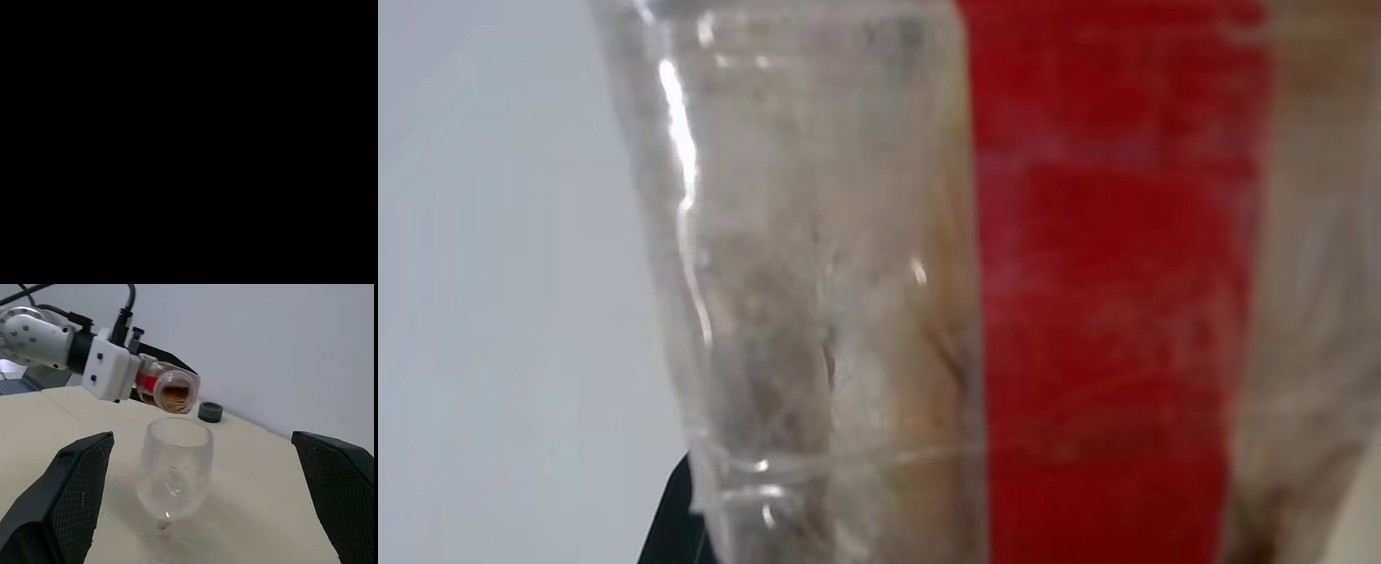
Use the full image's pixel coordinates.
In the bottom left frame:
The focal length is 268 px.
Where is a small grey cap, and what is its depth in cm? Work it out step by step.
Location: (211, 411)
Edge pixels: (198, 410), (221, 414)
Apparent size = sqrt((221 - 198)^2 + (414 - 410)^2) = 23 px
Physical size: about 5.9 cm
Depth = focal length * physical size / apparent size = 268 * 5.9 / 23 = 68.7 cm
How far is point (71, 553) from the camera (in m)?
0.07
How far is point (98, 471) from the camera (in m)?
0.09
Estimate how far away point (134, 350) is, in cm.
25.3
